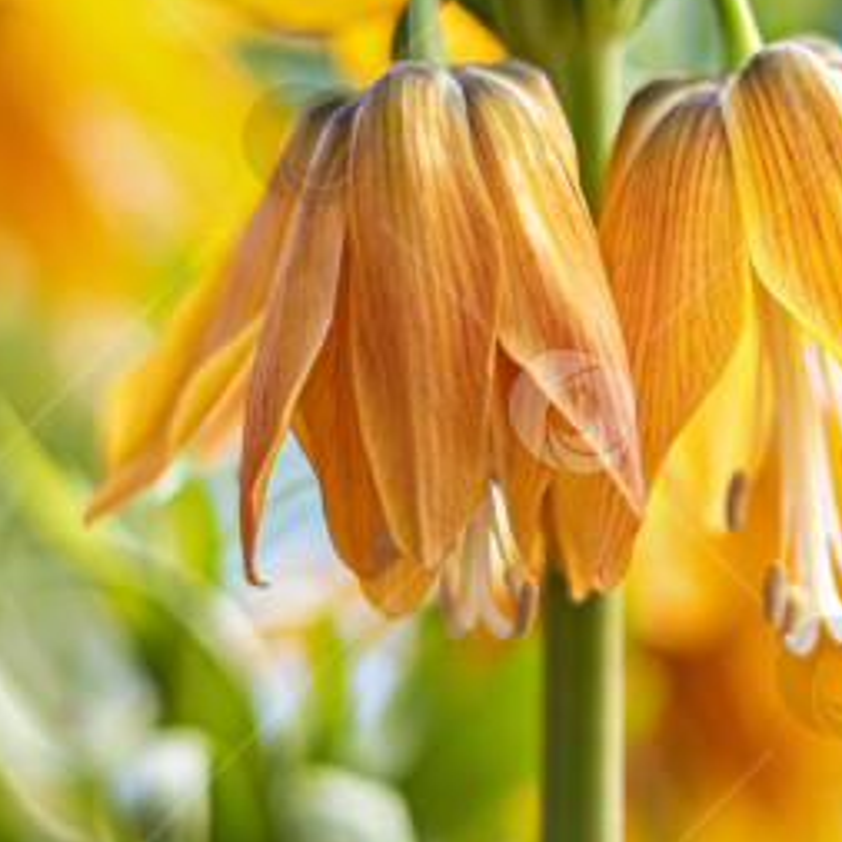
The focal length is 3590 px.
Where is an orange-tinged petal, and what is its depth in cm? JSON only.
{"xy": [424, 304], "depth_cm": 36.6}
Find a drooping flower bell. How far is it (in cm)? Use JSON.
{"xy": [823, 287], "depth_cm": 37.7}
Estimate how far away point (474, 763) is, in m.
0.49
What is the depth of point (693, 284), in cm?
37.3
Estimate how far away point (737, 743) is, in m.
0.61
